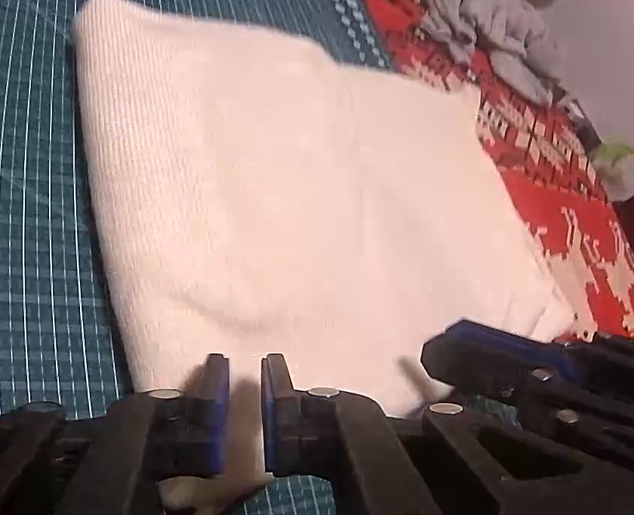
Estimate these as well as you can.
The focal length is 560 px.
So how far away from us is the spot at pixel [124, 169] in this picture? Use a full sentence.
From the viewpoint of this photo, the spot at pixel [124, 169] is 19.0 centimetres away.
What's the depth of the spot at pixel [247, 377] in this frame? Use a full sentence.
The scene depth at the spot at pixel [247, 377] is 18.1 centimetres.
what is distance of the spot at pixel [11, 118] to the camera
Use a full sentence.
The spot at pixel [11, 118] is at a depth of 19.7 centimetres.
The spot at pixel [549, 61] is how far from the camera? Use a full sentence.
The camera sees the spot at pixel [549, 61] at a depth of 55.7 centimetres.
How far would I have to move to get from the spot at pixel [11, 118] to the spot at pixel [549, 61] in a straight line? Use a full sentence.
Measured point to point, the spot at pixel [11, 118] and the spot at pixel [549, 61] are 54.9 centimetres apart.
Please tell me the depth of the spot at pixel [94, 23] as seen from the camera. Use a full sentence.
The distance from the camera to the spot at pixel [94, 23] is 21.1 centimetres.
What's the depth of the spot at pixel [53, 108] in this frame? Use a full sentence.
The camera is separated from the spot at pixel [53, 108] by 21.3 centimetres.
